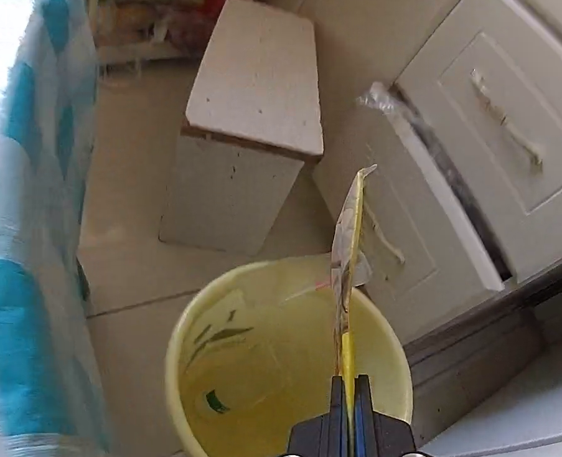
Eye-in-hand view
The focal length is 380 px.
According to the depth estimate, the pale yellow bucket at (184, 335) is 284 mm from the camera.
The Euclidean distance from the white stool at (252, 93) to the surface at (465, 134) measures 264 mm.
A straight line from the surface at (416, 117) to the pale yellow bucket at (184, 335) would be 397 mm long.
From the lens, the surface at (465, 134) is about 422 mm away.
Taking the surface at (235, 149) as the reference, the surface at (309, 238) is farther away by 255 mm.
